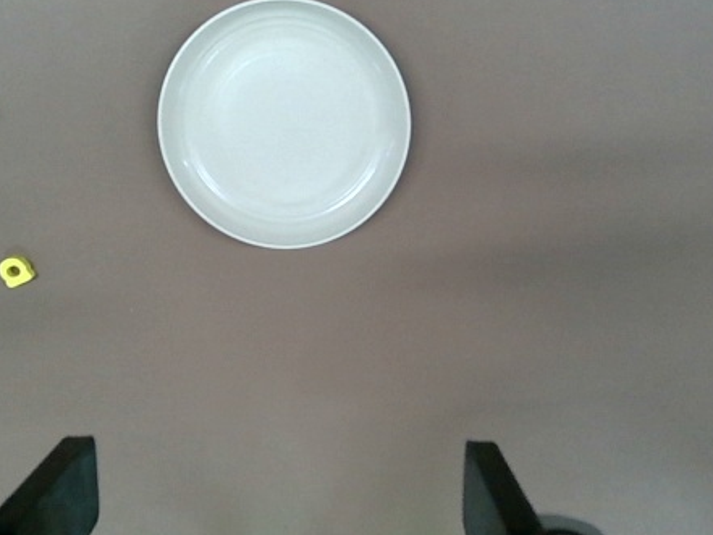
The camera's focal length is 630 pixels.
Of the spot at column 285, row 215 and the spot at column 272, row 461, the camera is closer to the spot at column 285, row 215.
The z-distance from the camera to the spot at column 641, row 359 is 61.2 cm.
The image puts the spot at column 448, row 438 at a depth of 62.9 cm.
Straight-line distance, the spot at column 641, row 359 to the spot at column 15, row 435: 60.3 cm.
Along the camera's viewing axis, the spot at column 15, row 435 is 59.5 cm out.
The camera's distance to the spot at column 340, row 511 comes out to 65.3 cm.
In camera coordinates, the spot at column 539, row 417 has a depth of 62.7 cm.
